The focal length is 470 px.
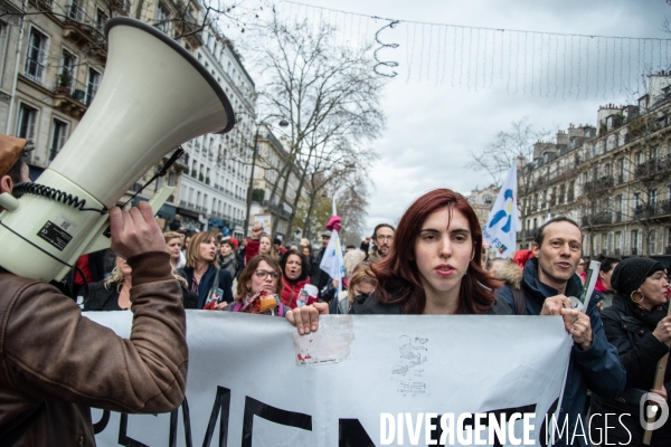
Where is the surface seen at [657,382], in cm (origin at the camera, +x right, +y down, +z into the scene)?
(178, 88, 261)

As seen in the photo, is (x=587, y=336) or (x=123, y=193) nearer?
(x=123, y=193)

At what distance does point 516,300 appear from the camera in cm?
254

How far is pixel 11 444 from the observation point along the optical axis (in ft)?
3.61

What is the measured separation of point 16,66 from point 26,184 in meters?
18.5

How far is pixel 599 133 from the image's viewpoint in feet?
121

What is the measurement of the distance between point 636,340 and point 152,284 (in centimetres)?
280

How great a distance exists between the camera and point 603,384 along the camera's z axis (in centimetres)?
201

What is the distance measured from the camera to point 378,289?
2.15 meters

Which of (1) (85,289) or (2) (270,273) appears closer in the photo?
(1) (85,289)

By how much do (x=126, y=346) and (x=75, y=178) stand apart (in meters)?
0.43

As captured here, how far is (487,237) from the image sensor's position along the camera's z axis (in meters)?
6.96

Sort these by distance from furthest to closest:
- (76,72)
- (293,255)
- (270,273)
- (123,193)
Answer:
(76,72) > (293,255) > (270,273) > (123,193)

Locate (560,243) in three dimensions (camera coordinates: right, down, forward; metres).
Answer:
(1.23, 0.11, 2.57)

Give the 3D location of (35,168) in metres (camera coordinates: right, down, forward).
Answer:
(-11.25, -2.07, 17.62)

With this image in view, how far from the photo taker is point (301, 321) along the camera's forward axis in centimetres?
187

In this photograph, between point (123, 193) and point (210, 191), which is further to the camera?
point (210, 191)

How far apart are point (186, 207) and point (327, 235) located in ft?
109

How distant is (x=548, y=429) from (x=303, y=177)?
73.6 ft

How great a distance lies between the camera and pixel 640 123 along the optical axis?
1523 centimetres

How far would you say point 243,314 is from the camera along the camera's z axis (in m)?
1.99

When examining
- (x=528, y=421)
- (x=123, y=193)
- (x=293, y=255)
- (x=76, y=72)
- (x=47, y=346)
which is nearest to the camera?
(x=47, y=346)

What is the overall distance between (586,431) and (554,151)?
193ft
